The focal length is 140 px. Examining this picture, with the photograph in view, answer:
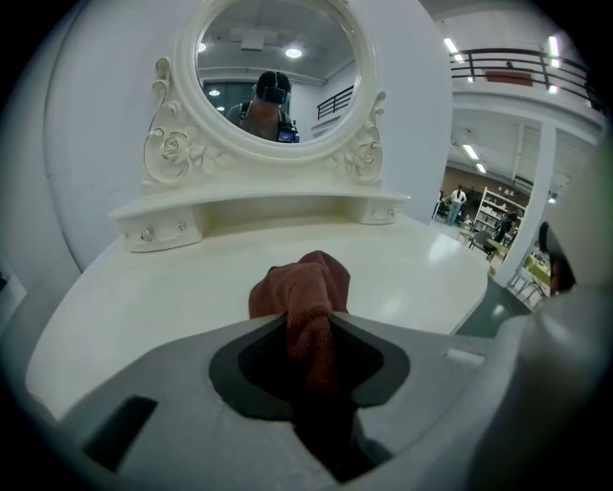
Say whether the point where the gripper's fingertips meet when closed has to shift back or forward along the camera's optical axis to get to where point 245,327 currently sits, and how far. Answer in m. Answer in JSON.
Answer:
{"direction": "back", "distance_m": 0.033}

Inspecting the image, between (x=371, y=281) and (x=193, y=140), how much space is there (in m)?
0.440

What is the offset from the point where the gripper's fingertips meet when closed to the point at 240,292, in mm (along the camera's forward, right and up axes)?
(52, -91, -8)

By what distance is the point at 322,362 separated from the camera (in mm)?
78

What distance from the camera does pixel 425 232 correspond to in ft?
1.279

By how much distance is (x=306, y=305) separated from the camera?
0.097 meters

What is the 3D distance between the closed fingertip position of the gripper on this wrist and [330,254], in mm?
147

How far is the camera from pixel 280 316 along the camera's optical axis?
0.096m

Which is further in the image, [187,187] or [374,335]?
[187,187]

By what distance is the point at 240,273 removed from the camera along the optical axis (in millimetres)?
190

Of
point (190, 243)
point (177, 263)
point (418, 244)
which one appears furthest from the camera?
point (418, 244)

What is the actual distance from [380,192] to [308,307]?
0.405 meters

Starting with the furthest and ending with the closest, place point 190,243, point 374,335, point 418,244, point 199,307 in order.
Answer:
point 418,244, point 190,243, point 199,307, point 374,335

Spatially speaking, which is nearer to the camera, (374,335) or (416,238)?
(374,335)

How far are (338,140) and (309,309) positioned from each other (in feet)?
1.356

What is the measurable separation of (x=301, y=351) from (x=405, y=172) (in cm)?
72.8

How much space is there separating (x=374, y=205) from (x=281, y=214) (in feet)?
0.823

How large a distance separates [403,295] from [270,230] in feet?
0.889

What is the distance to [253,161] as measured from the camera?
11.76 inches

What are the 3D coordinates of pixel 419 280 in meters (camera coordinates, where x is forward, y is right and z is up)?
(0.202, 0.183, -0.062)

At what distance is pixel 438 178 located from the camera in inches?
27.68

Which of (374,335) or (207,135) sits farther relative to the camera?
(207,135)

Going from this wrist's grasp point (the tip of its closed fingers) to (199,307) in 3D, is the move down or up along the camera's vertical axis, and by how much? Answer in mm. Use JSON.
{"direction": "down", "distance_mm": 20}

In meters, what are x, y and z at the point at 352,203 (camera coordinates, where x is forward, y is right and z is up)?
(0.393, 0.126, 0.112)

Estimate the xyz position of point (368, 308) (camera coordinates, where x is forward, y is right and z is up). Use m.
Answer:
(0.159, 0.072, -0.079)

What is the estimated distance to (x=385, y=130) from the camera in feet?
1.254

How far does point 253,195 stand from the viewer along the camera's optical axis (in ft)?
0.768
